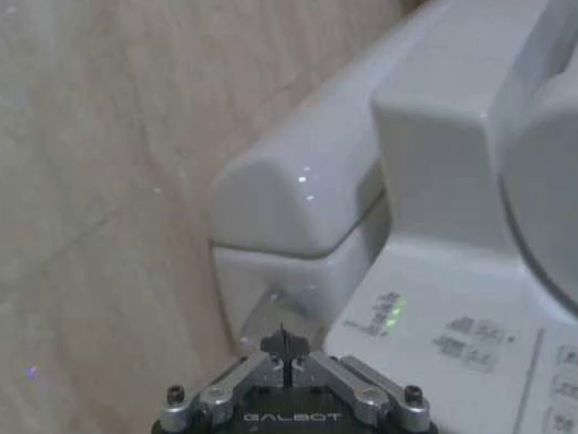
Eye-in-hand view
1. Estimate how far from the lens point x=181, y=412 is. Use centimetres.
around 11.3 cm
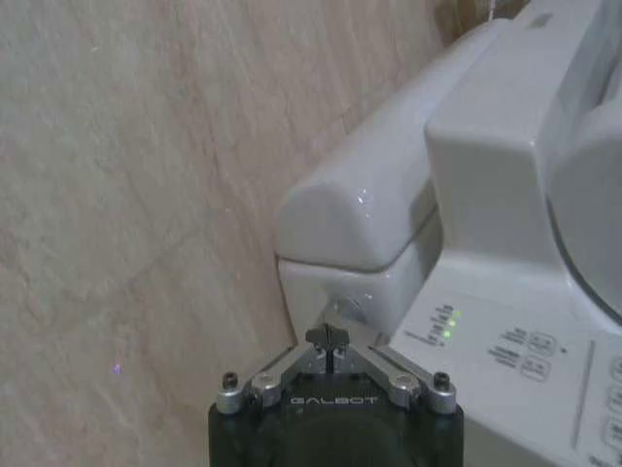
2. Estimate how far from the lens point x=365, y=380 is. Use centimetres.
around 13.8 cm
